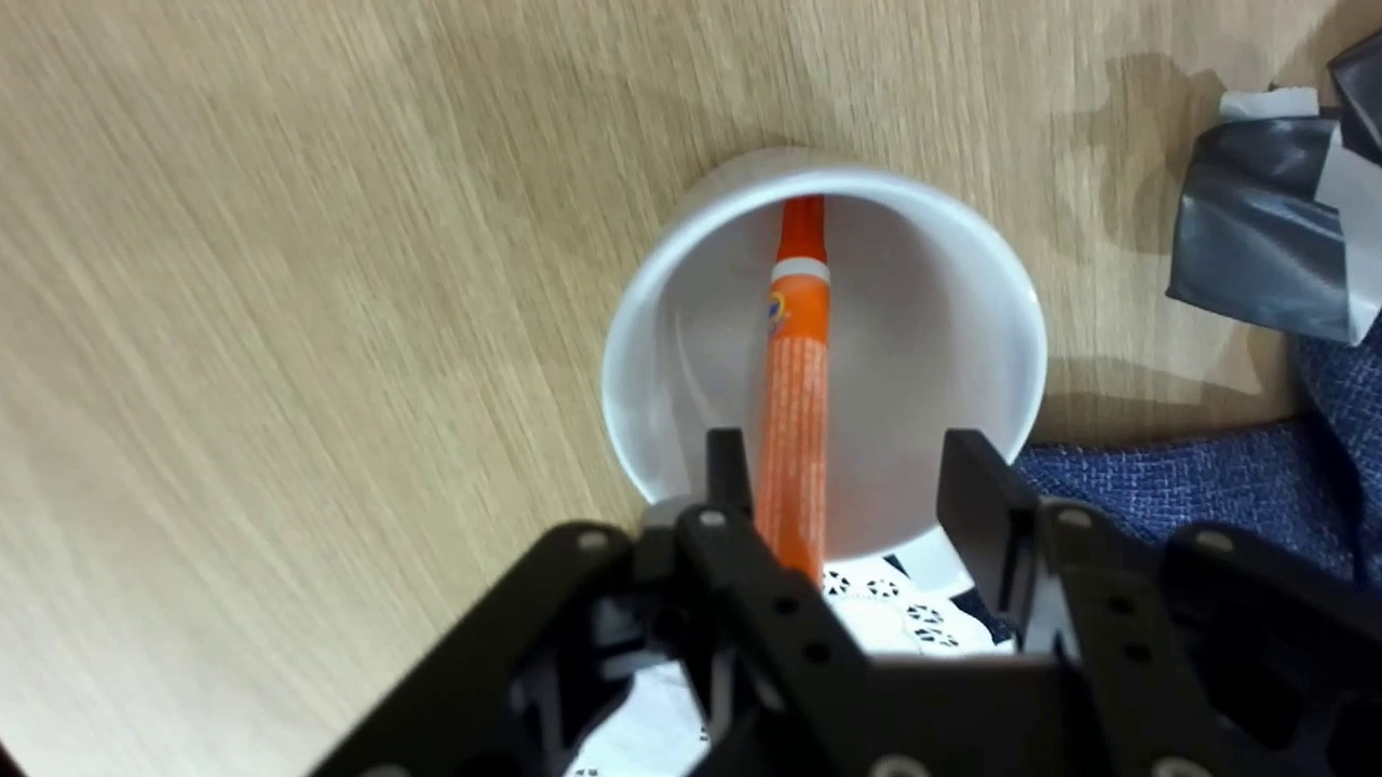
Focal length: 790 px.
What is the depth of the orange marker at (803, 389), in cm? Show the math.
Real size ≈ 1.4 cm
Opposite edges: (767, 389), (826, 390)
Apparent size = √((826 - 767)² + (390 - 389)²) = 59 px
Depth = focal length · real size / apparent size = 790 · 1.4 / 59 = 18.7 cm
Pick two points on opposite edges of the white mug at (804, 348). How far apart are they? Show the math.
Real size ≈ 9.4 cm
Opposite edges: (628, 289), (1032, 425)
Apparent size = √((1032 - 628)² + (425 - 289)²) = 426 px
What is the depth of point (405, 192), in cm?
23.7
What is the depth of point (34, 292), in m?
0.248
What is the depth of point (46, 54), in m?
0.219
